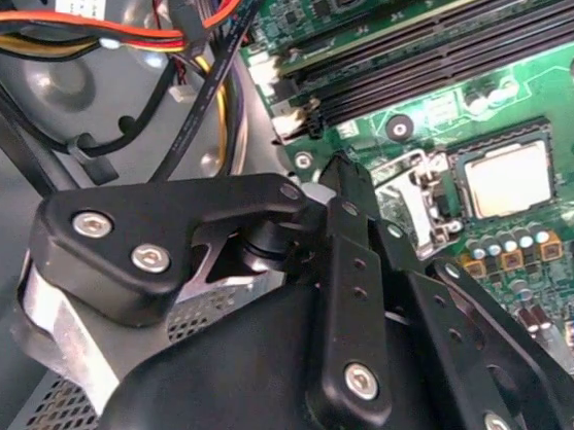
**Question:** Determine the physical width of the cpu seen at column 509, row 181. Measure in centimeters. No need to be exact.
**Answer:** 3 cm.

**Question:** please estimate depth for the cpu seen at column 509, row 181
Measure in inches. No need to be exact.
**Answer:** 7 in.

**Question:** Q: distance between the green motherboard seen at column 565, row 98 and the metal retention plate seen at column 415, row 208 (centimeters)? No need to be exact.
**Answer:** 8 cm.

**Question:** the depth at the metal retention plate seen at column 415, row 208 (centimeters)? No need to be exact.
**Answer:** 19 cm.

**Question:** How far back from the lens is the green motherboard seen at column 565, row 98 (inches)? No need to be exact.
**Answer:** 7 in.

